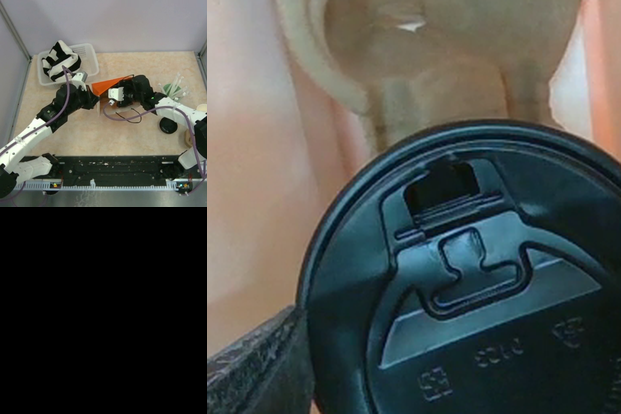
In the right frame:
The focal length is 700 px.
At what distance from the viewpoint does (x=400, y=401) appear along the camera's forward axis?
143mm

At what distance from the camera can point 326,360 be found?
0.472ft

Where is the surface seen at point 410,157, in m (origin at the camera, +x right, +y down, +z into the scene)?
(0.000, -0.009, 0.138)

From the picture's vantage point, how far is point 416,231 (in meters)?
0.140

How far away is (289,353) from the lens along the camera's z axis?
0.135 m

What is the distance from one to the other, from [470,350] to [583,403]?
2.5 cm

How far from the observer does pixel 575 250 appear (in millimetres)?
135

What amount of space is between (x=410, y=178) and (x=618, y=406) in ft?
0.204

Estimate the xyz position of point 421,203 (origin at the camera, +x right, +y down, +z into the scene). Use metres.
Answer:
(0.002, -0.001, 0.140)

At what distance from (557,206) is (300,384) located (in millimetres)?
62

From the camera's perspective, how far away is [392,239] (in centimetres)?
14.0

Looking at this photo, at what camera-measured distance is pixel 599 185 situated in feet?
0.439

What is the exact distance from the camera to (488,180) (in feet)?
0.450

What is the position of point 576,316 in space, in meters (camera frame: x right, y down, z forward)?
(0.033, 0.022, 0.136)

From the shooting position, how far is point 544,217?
0.447ft
